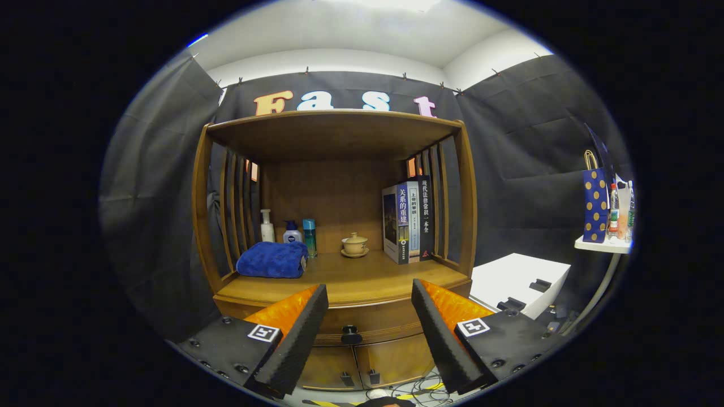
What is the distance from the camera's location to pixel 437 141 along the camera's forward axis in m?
0.516

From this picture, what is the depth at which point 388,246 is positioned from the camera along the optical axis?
2.091 ft

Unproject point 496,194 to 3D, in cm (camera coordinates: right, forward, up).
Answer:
(99.7, 117.1, 14.8)

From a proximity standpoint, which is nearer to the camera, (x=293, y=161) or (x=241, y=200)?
(x=241, y=200)

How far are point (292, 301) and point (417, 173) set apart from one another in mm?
651

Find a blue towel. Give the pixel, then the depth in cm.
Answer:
[272,260], 43.0 cm

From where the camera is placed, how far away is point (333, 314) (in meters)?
0.306

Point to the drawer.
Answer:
(362, 324)

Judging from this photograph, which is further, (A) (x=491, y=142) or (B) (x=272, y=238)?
(A) (x=491, y=142)

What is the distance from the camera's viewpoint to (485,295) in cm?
43.0

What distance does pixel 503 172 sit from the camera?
1111 millimetres

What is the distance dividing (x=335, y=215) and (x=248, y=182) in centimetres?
36.3

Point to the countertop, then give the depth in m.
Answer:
(362, 279), 0.435 m

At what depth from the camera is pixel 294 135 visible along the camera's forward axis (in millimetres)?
441

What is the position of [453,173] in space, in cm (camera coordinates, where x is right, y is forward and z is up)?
(56.7, 109.9, 28.3)

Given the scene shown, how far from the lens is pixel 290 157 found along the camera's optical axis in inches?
25.02

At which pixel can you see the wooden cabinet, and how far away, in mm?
[339,226], 720 mm

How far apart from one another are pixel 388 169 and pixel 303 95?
0.837 m

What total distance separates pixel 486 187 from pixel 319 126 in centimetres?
135.4

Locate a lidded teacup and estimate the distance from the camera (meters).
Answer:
(354,244), 0.623 meters

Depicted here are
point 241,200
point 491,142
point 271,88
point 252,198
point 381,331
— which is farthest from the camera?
point 491,142

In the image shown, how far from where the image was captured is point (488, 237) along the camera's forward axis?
1.227m
